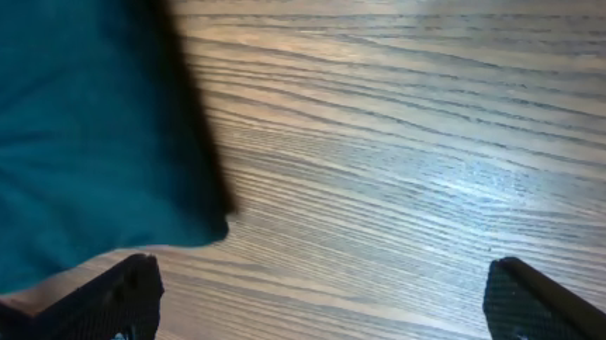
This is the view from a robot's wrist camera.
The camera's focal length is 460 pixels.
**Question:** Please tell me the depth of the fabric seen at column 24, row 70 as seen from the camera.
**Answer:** Its depth is about 242 mm.

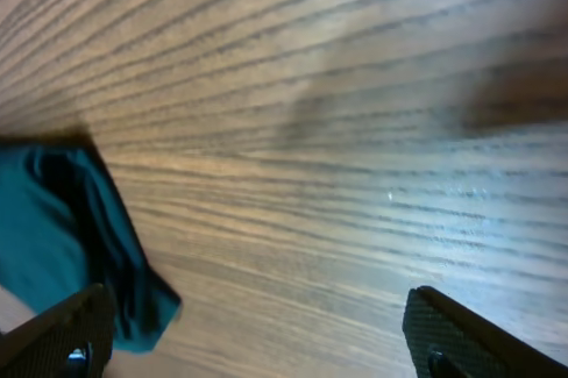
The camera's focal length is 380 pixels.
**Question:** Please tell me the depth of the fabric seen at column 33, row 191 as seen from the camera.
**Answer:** Its depth is about 226 mm.

